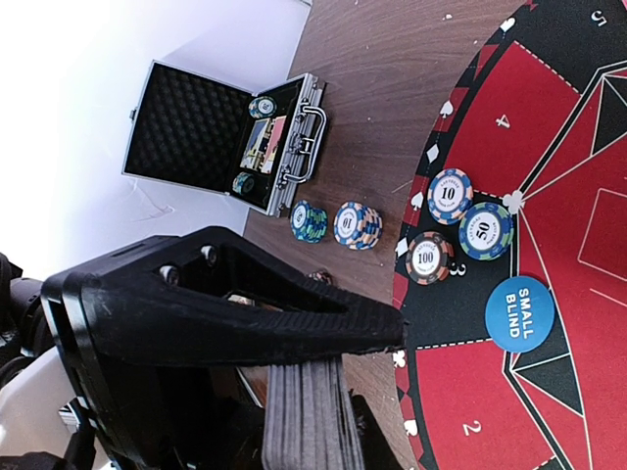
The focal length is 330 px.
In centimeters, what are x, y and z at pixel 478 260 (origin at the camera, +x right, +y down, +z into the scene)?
(11.2, 2.0, 21.4)

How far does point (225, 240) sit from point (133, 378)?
56 millimetres

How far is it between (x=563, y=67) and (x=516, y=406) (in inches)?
9.04

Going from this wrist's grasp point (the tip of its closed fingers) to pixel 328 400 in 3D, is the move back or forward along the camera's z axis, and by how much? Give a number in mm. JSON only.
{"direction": "back", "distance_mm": 19}

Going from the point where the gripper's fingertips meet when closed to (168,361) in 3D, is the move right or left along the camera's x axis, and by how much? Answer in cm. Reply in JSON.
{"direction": "left", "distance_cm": 3.9}

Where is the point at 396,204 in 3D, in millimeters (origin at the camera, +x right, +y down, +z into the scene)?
(70, -25, 294)

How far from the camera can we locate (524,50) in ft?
0.637

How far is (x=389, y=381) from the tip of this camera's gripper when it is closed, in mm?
195

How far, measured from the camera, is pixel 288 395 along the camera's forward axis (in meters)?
0.075

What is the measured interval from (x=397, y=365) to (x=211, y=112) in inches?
20.52

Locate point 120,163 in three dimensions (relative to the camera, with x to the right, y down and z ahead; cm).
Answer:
(-35.5, -12.4, 51.8)

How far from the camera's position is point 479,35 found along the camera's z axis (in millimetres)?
233

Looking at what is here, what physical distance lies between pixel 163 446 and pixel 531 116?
27.4 cm

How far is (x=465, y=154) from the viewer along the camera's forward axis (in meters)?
0.236

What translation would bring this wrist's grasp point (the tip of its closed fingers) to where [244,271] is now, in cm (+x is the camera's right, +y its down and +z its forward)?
(-2.7, -4.1, 2.0)

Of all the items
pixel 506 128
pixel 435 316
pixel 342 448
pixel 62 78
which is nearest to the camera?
pixel 342 448

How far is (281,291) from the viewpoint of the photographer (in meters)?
0.104

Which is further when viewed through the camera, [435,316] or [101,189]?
[101,189]

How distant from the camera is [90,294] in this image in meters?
0.065

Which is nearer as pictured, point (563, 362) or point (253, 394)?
point (563, 362)

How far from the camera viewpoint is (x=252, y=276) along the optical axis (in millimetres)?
110

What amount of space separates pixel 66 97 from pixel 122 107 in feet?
0.366

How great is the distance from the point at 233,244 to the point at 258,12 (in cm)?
64.4

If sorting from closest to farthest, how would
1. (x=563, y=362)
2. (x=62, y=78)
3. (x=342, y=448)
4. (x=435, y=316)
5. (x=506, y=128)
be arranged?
(x=342, y=448), (x=563, y=362), (x=506, y=128), (x=435, y=316), (x=62, y=78)

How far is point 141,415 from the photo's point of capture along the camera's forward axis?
0.269 feet

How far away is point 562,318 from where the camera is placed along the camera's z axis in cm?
15.5

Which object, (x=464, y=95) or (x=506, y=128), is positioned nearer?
(x=506, y=128)
